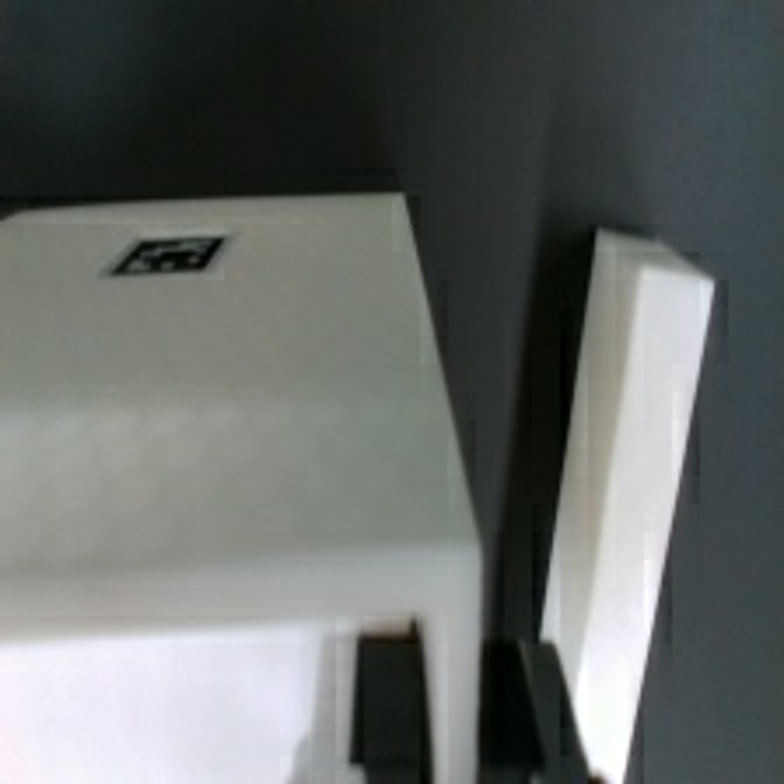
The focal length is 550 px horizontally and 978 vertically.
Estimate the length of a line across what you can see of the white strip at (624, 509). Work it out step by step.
Physical size ≈ 3.6 cm
Edges: (560, 499), (671, 517)
Size in the image = √((671 − 560)² + (517 − 499)²) = 112 px
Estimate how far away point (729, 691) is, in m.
0.209
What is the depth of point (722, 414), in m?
0.188
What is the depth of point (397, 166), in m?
0.167
